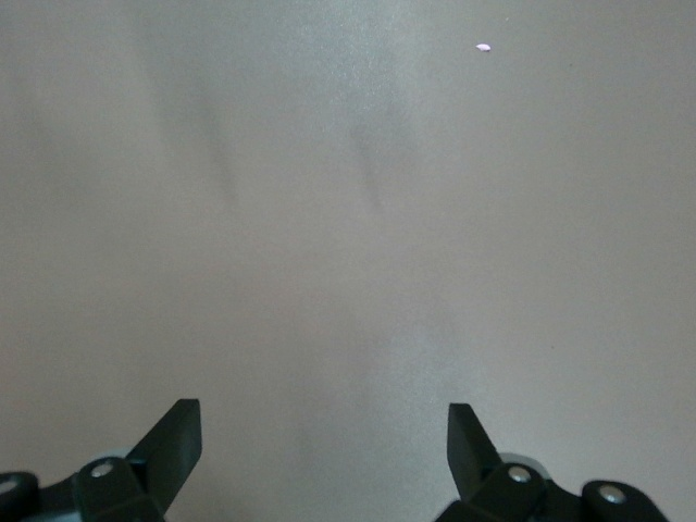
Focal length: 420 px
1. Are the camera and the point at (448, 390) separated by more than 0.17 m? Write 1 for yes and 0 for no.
1
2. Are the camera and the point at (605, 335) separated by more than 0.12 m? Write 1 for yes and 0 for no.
1
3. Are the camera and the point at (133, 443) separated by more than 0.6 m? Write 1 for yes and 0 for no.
0
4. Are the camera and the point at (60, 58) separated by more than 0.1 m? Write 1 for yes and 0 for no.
1
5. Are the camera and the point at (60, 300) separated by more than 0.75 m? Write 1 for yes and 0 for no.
0
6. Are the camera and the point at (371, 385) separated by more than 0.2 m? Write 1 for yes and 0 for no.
1
